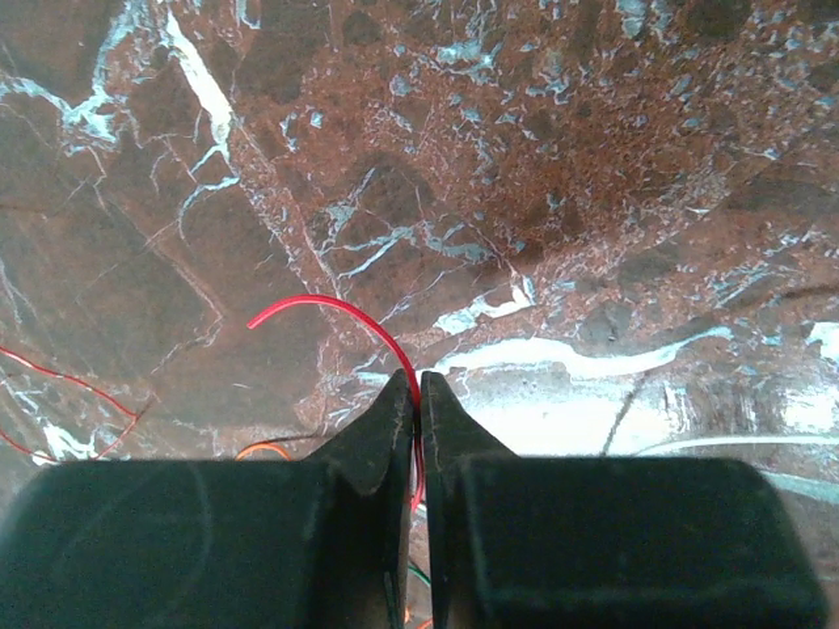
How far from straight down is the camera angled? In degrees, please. 37°
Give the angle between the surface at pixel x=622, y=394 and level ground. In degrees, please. 0°
